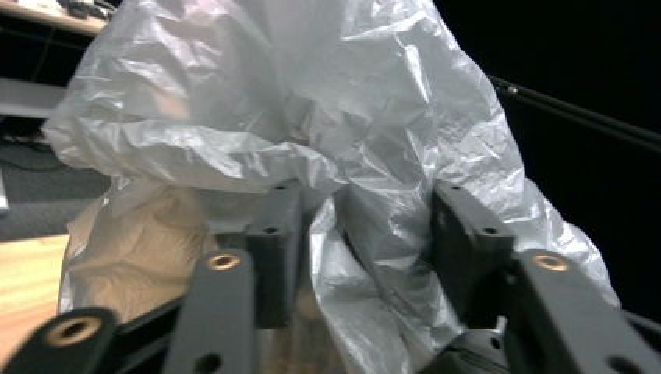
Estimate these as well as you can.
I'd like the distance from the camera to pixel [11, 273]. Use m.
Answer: 0.364 m
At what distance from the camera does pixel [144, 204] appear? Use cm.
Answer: 14.3 cm
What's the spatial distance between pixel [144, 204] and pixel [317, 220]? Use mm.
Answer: 86 mm
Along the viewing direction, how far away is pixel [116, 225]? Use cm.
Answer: 14.8 cm
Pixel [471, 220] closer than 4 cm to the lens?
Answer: no
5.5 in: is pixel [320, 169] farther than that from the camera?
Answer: no
